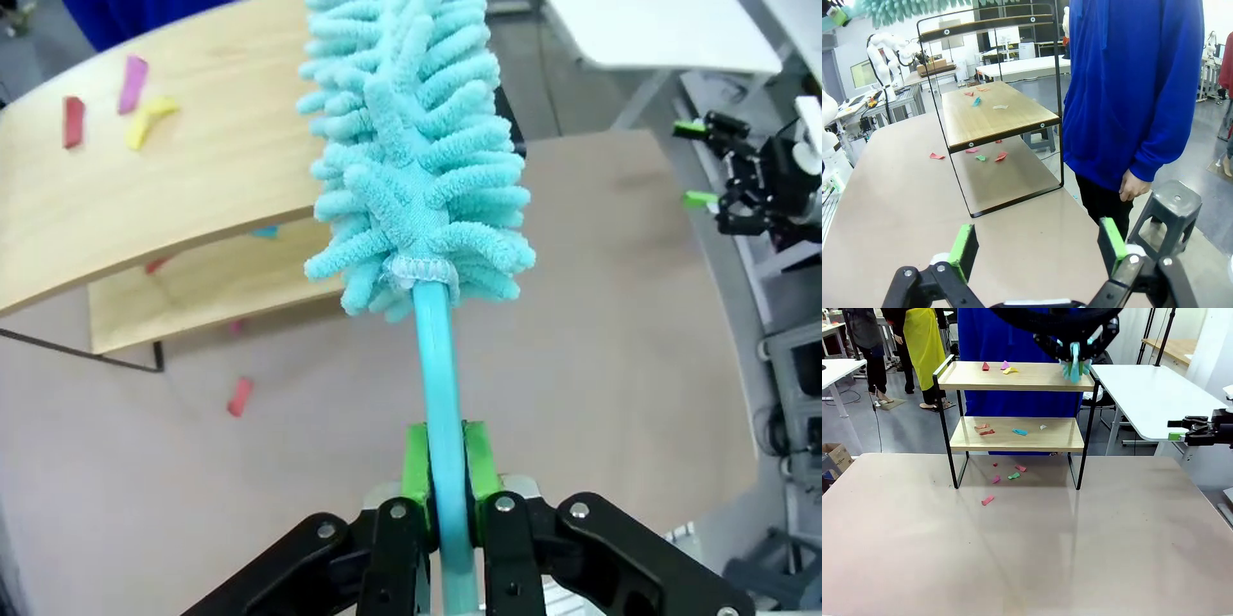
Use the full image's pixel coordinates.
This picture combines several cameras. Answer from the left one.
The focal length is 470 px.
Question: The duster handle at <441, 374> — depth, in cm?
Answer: 11.7

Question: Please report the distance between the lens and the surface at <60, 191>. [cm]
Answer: 24.9

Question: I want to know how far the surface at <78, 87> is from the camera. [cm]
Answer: 26.9

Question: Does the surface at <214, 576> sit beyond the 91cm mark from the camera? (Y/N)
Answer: N

